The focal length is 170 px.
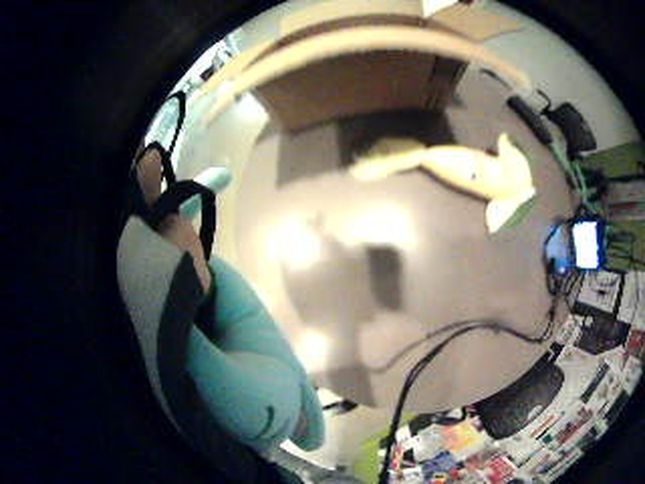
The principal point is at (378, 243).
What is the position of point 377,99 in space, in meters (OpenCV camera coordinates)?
(-0.001, -0.244, 0.208)

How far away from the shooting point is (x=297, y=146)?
238mm

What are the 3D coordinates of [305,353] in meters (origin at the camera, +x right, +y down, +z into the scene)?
(-0.117, 0.177, 0.209)

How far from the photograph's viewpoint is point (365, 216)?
0.223 meters

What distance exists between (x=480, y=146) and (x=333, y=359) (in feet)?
1.431

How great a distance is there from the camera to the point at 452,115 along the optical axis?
0.232 meters

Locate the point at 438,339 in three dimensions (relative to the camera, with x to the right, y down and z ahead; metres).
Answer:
(0.089, 0.143, 0.209)

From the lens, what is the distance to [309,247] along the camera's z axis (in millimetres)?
222

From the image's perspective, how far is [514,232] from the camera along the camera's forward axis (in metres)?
0.218

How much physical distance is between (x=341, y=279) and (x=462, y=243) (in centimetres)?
17.8

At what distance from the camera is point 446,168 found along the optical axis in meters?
0.198

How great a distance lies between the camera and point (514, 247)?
0.712 ft

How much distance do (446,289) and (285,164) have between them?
1.078 feet

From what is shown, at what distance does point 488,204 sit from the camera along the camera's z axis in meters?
0.220

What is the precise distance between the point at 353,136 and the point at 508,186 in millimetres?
251

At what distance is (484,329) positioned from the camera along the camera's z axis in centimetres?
21.1

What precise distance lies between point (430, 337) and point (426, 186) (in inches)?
8.72

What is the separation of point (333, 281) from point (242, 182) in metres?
0.271
